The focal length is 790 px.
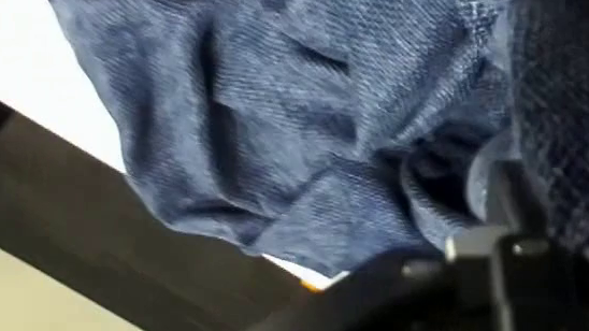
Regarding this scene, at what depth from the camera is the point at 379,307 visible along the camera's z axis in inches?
4.35

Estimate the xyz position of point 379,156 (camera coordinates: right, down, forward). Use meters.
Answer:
(0.059, -0.006, 0.536)

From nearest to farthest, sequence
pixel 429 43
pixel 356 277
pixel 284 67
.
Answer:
pixel 356 277 < pixel 429 43 < pixel 284 67

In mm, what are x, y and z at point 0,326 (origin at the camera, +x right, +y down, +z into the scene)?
(-830, 456, 2388)

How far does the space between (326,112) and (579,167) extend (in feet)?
1.297

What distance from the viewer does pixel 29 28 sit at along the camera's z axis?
65.5 cm

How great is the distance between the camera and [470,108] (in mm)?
460

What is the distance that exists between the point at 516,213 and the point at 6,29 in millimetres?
610

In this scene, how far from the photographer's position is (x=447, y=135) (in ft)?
1.611

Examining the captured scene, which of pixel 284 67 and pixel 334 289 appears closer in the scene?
pixel 334 289

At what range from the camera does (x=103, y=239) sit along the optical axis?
2368 mm

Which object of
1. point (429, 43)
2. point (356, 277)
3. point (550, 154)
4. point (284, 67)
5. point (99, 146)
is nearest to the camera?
point (356, 277)

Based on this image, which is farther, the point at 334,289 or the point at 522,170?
the point at 522,170

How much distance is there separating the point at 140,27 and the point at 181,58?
1.51 inches

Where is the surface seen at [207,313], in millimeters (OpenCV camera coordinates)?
(-252, 440, 2424)

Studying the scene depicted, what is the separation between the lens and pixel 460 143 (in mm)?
491

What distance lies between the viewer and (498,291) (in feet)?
0.364

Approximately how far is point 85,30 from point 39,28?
0.312 feet

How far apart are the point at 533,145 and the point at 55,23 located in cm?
55.0

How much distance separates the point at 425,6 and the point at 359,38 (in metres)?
0.047

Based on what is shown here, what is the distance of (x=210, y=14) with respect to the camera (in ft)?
1.727

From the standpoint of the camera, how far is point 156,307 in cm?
249.6
